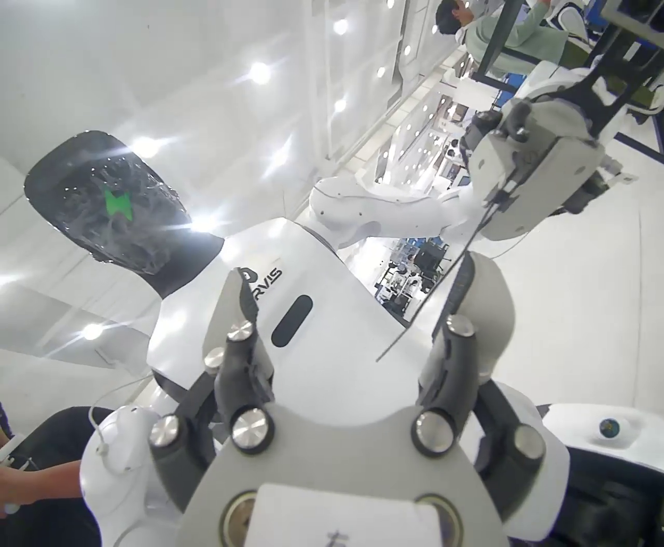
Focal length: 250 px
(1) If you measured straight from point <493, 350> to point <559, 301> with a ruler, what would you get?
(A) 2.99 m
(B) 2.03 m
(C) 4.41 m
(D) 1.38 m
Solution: B
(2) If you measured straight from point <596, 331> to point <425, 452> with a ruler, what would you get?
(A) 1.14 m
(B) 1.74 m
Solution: B
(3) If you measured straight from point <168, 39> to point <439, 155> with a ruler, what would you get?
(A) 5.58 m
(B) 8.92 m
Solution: A
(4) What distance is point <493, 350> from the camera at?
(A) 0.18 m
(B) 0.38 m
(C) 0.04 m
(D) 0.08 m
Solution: D
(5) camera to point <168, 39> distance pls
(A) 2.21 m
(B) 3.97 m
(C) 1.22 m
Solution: A
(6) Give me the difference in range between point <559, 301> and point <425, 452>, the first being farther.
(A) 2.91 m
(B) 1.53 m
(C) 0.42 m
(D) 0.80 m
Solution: B
